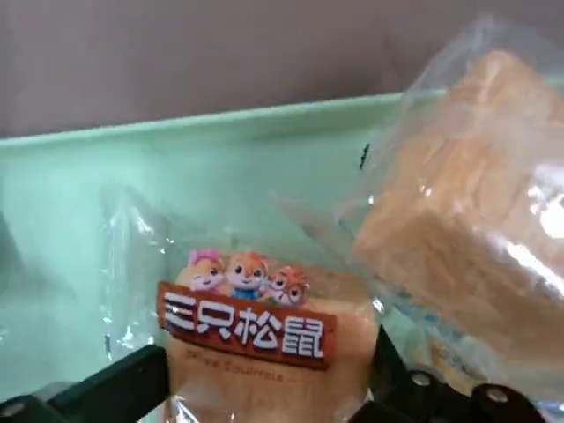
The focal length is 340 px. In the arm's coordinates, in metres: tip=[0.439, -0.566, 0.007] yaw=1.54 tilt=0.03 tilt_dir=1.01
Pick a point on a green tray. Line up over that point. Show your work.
Green tray: pixel (210, 171)
Spot straight below the gripper: (265, 327)
Offset right in the picture ≈ -0.024 m
Offset up in the picture ≈ 0.071 m
Picture right, in the arm's axes = (cos(yaw), sin(yaw)) = (cos(1.54), sin(1.54)) = (0.031, 1.000)
Picture up, in the arm's axes = (-sin(yaw), cos(yaw)) = (-1.000, 0.031)
Move = offset right · picture right + offset up · picture up = -0.024 · (0.031, 1.000) + 0.071 · (-1.000, 0.031) = (-0.072, -0.022) m
Goal = tip + move = (0.439, -0.566) + (-0.072, -0.022) = (0.367, -0.588) m
Length of the move = √((-0.072)² + (-0.022)²) = 0.075 m
Lined up already (within 0.02 m)? 0.075 ≥ 0.02, so no
